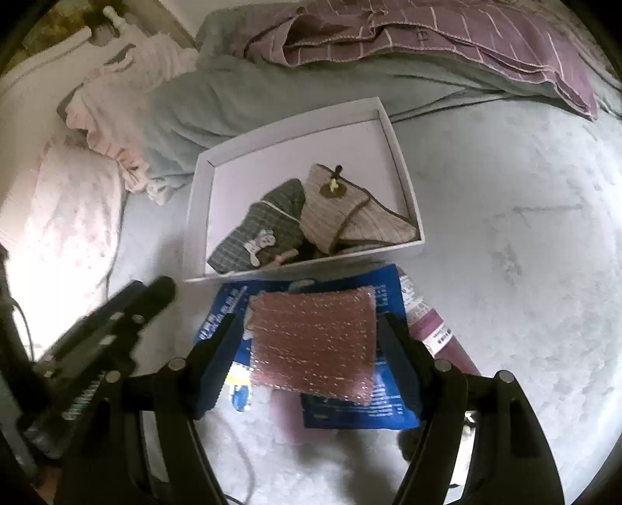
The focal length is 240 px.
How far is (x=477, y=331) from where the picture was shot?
0.161 metres

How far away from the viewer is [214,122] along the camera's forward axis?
29.9 centimetres

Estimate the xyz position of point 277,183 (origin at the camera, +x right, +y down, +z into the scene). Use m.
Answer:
(-0.040, -0.091, 0.290)

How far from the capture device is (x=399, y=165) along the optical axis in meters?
0.218

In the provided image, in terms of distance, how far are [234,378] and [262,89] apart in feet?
1.152

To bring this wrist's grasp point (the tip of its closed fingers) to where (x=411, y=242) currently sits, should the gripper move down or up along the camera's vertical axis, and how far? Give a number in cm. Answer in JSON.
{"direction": "up", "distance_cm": 4.7}

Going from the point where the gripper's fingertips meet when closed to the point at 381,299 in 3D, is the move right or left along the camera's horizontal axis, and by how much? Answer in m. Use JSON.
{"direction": "right", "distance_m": 0.048}

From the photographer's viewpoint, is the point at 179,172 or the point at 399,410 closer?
the point at 399,410

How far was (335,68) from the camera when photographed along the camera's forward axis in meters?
0.226

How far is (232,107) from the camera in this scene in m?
0.286

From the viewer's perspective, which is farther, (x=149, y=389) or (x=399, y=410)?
(x=399, y=410)

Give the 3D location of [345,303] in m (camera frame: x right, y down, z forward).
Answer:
(0.024, 0.032, 0.156)

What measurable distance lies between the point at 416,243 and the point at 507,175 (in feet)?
0.531

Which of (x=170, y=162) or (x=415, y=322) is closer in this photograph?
(x=415, y=322)

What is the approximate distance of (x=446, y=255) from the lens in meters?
0.196

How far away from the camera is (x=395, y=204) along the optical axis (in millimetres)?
229

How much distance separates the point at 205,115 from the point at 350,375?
377 millimetres

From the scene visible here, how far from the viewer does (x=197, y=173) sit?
0.997ft

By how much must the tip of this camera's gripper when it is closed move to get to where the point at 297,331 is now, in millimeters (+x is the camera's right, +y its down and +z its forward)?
(-9, 17, 33)

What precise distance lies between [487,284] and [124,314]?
27.2 cm

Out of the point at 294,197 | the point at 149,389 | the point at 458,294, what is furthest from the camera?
the point at 294,197

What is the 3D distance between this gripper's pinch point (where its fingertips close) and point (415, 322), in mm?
75

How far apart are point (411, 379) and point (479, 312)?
148 mm

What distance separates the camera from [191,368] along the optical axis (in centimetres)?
7.2

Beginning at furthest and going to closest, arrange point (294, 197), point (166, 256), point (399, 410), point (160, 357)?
point (166, 256), point (160, 357), point (294, 197), point (399, 410)

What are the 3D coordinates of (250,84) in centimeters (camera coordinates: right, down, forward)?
(-8.3, -24.3, 26.6)

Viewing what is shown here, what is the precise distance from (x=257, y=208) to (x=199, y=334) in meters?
0.150
